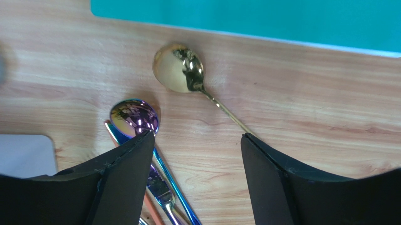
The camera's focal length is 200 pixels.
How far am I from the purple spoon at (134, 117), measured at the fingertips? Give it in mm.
About 64 mm.
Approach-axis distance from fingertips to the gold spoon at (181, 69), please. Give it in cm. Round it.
About 6 cm, forward only.
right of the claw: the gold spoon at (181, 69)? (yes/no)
no
